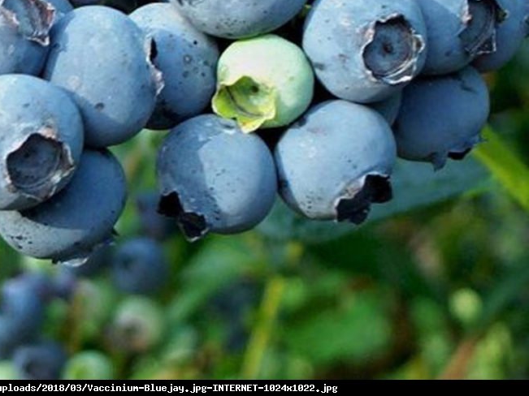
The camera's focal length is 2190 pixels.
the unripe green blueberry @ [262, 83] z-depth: 232mm
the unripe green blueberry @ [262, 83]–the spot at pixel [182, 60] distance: 9mm
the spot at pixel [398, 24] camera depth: 233mm
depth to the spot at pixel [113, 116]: 224mm
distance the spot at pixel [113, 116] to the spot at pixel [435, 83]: 43mm
